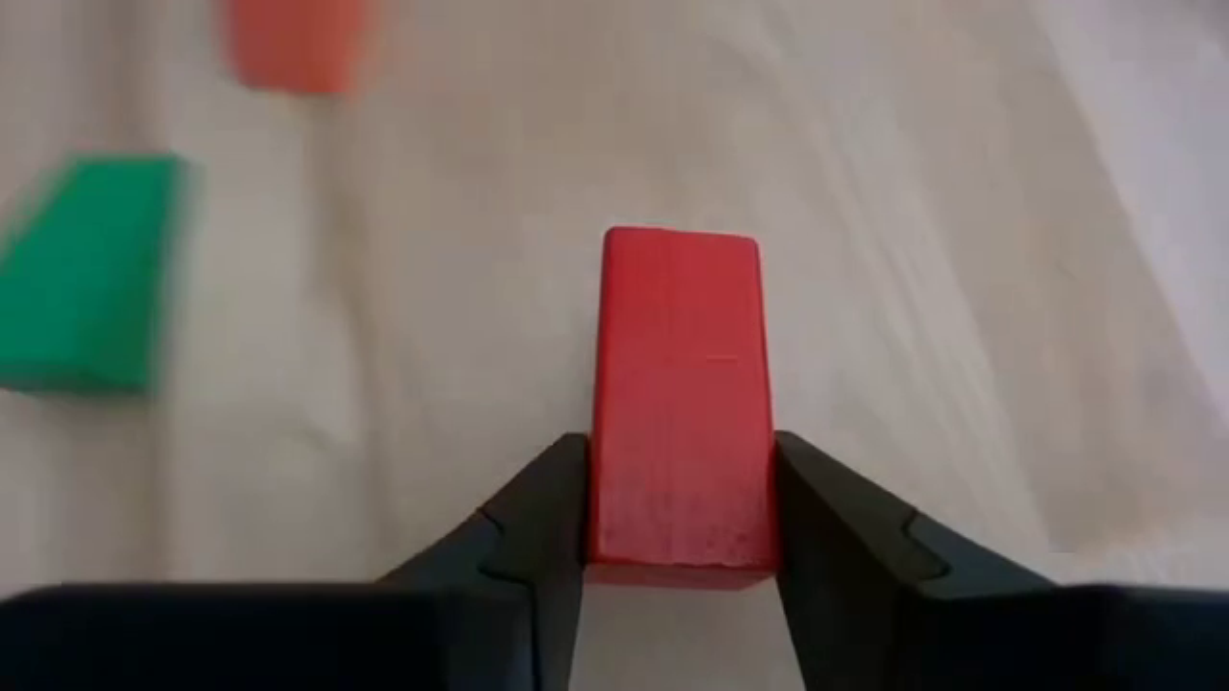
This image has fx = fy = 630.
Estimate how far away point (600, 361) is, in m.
0.098
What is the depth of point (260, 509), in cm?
13.2
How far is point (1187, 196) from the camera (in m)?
0.153
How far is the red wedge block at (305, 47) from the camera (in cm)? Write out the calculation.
Actual size: about 3.1 cm
Endpoints: (229, 47), (358, 47)
Size in pixels = 358 - 229 = 129 px
Distance from the camera = focal length * actual size / size in pixels = 630 * 3.1 / 129 = 15.1 cm
